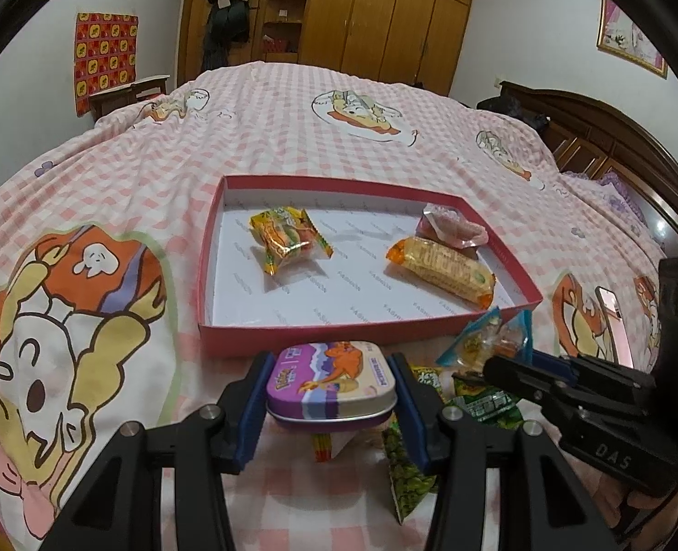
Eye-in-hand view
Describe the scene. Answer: A gripper holds a small purple tin above a bed with a pink and white cover printed with cartoon characters. Behind the tin is a shallow red-edged box holding a few wrapped snacks, and more packets lie in front of it. Wooden cupboards and a dark wooden headboard are visible in the background.
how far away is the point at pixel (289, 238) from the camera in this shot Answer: 8.0 in
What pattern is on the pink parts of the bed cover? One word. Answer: Checked
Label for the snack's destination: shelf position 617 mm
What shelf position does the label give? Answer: The label gives a shelf position of 617 mm.
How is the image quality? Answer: Slightly soft and grainy
